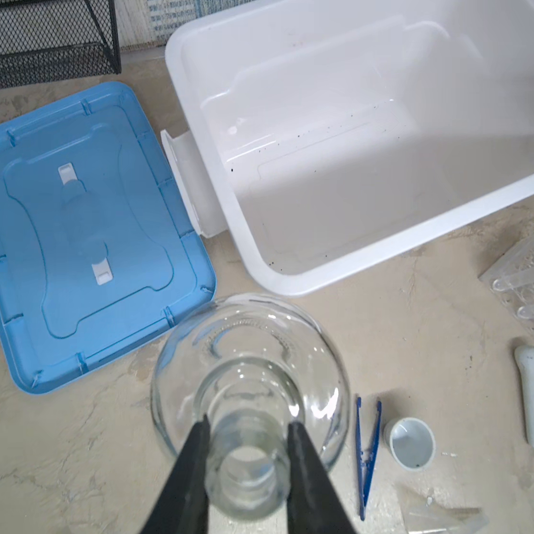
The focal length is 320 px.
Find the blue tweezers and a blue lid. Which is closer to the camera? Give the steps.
Blue tweezers: pixel (365, 464), depth ≈ 33.9 cm
Blue lid: pixel (97, 269), depth ≈ 39.0 cm
Depths: 33.9 < 39.0
Closer: blue tweezers
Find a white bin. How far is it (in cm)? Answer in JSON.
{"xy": [371, 101], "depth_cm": 43.7}
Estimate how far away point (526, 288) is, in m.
0.373
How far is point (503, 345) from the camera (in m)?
0.374
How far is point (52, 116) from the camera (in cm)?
44.4
